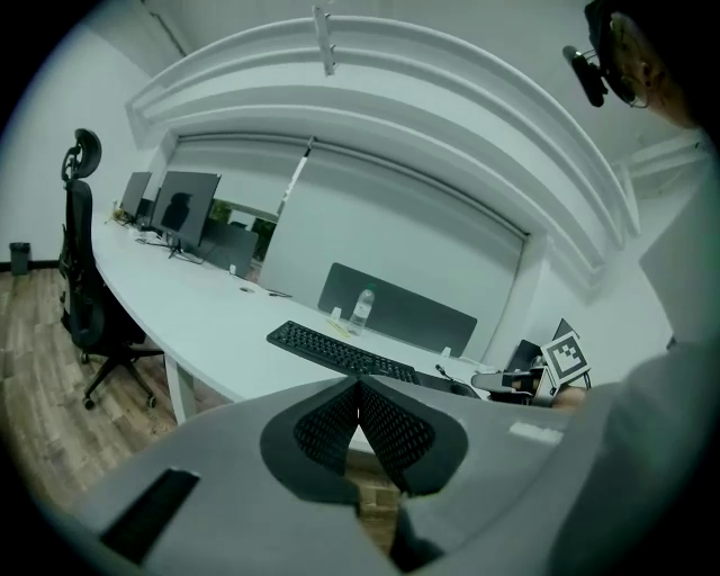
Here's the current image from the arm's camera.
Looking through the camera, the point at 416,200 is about 1026 mm away.
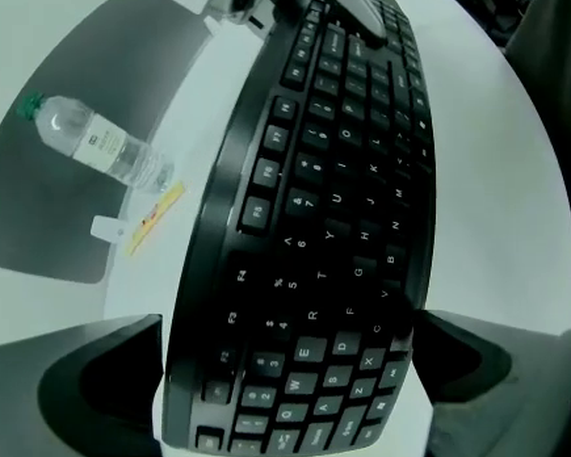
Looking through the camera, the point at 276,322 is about 97 mm away.
